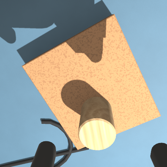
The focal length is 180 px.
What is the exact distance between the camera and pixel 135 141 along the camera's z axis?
239 millimetres

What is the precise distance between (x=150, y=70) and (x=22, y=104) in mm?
161

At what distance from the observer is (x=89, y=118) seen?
15.2cm

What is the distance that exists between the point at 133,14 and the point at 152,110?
10.3 centimetres

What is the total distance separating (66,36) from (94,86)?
0.064m

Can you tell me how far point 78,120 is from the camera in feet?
0.663

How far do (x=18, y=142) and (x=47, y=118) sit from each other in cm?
6.0

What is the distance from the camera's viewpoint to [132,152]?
246 millimetres

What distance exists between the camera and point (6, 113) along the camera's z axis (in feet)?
0.777

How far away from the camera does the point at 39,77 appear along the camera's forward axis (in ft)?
0.614

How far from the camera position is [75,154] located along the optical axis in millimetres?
253

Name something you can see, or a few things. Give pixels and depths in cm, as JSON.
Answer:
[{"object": "box", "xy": [92, 75], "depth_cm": 18.3}, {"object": "cylinder", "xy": [96, 124], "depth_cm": 15.0}]

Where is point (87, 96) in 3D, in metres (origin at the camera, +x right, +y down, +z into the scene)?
(0.004, 0.014, 0.191)

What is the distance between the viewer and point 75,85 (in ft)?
0.616

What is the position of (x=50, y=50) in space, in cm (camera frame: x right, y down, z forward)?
(-3.3, -3.2, 17.7)

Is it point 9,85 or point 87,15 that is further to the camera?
point 9,85
